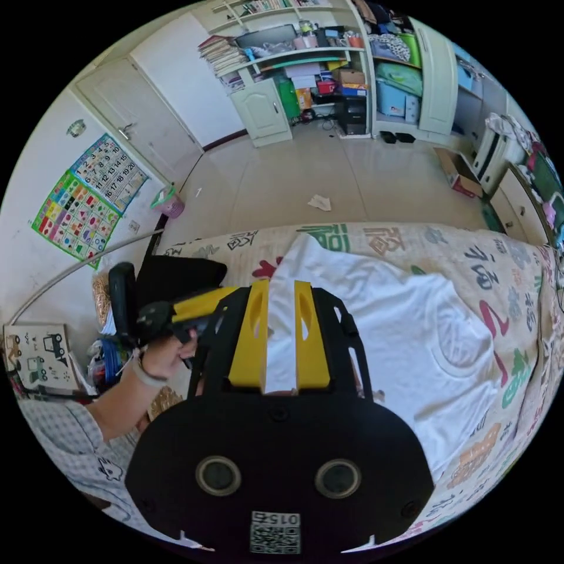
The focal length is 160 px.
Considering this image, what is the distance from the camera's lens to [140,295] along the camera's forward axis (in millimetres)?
330

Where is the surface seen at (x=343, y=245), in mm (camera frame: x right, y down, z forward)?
(113, -69, 277)

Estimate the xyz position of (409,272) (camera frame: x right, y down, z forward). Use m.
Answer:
(0.219, -0.020, 0.228)

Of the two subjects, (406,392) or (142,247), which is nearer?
(406,392)

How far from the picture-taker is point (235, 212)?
3.447 ft

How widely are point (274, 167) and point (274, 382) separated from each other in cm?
139.5

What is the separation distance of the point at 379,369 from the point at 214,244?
0.402 m

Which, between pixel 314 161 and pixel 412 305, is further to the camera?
pixel 314 161

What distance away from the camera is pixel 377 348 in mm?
206

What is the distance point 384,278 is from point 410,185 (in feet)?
3.471

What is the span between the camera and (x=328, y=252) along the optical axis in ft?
0.917

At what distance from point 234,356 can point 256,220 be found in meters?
1.010

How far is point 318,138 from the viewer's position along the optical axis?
112.3cm

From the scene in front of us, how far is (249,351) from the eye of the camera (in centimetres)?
6.9

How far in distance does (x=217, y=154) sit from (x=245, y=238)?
80.12 inches

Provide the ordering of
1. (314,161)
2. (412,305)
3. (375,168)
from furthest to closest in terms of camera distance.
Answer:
(314,161), (375,168), (412,305)

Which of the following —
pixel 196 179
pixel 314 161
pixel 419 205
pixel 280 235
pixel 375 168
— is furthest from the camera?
pixel 196 179

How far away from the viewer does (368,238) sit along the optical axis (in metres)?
0.270

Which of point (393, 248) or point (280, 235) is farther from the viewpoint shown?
point (280, 235)

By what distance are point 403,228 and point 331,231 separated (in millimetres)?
150

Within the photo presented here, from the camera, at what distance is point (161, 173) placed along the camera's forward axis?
120.5 centimetres

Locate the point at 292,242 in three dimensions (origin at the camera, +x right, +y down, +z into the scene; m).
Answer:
(0.024, -0.078, 0.303)

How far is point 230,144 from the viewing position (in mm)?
1579
